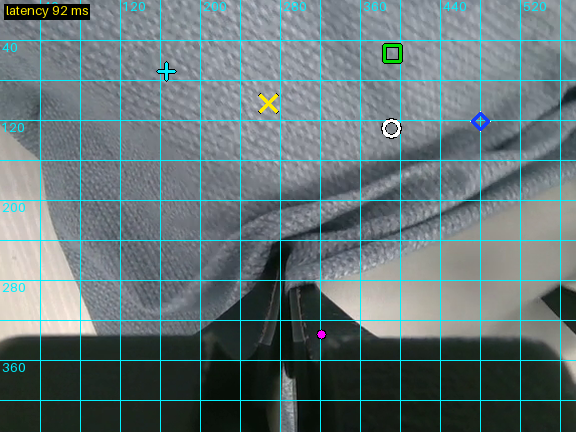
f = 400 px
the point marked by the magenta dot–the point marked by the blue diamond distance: 18 cm
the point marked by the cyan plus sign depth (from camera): 17 cm
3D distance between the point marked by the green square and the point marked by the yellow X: 6 cm
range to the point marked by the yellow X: 18 cm
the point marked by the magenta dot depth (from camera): 8 cm
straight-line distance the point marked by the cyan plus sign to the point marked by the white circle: 11 cm
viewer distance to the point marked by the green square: 18 cm
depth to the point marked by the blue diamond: 21 cm
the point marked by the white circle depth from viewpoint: 19 cm
